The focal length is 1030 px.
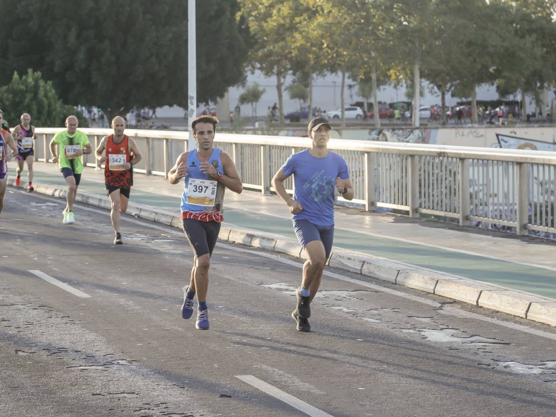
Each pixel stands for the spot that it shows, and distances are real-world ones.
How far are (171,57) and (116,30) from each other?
10.0 ft

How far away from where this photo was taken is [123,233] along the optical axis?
15.7 m

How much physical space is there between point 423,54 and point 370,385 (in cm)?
5700

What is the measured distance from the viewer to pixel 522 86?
76.6 m

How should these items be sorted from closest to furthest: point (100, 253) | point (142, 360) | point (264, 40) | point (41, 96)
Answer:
point (142, 360) < point (100, 253) < point (41, 96) < point (264, 40)

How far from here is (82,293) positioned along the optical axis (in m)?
10.3

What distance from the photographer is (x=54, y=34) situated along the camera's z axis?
168 feet

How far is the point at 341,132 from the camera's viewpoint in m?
46.1

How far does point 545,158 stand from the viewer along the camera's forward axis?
13.4 meters

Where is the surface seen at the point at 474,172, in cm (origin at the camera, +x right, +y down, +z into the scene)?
(287, -52, 1504)

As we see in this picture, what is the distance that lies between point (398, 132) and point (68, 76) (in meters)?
16.7

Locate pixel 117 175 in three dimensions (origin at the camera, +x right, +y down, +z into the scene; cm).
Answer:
(-225, -46, 1446)

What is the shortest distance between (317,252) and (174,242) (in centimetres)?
648

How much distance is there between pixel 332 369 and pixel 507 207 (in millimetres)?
7580

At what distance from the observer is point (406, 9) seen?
61.0 metres

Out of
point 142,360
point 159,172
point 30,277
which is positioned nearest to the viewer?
point 142,360

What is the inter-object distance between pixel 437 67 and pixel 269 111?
12100mm

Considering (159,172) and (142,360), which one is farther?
(159,172)

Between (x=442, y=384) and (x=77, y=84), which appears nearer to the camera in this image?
(x=442, y=384)

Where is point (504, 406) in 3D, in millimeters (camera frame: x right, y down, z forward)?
(1399, 1221, 6368)

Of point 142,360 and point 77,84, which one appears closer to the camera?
point 142,360

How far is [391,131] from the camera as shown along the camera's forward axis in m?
48.0

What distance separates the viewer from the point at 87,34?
5108cm
